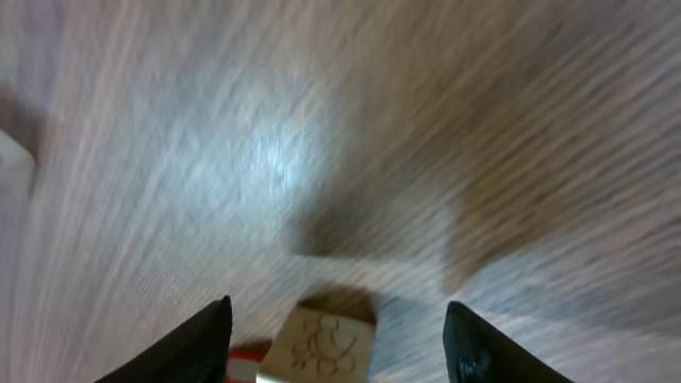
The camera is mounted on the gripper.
(1) the depth at the point at (121,56)? Answer in cm. Digits only.
Solution: 9.8
(2) How far away does the point at (503,85) sit from the point where this was shot? Answer in cm. Digits only.
Solution: 7.4
(3) From this vantage point, how far off is the point at (464,106)? Answer in cm. Digits only.
Solution: 7.8
